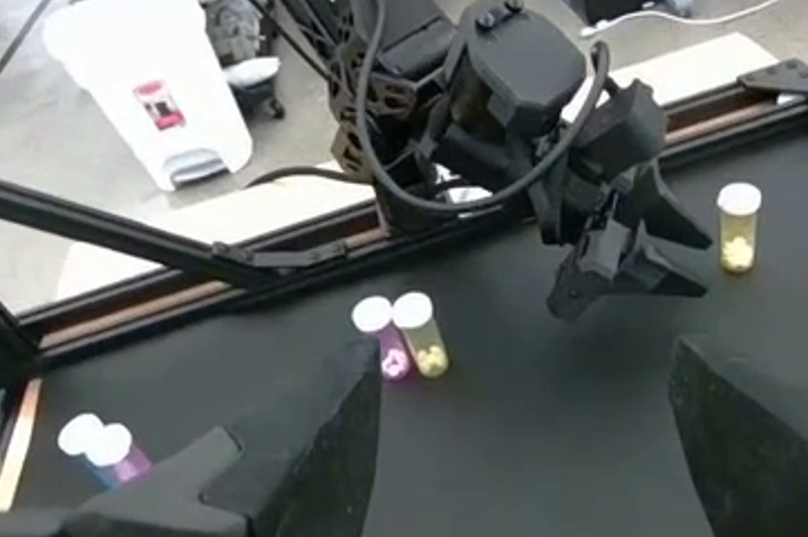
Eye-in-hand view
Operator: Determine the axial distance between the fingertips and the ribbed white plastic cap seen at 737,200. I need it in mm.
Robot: Around 374 mm.
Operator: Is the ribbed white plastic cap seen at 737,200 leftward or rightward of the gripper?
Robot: Right.
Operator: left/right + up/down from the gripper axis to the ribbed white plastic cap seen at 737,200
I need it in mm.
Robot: Right by 180 mm / down by 93 mm.
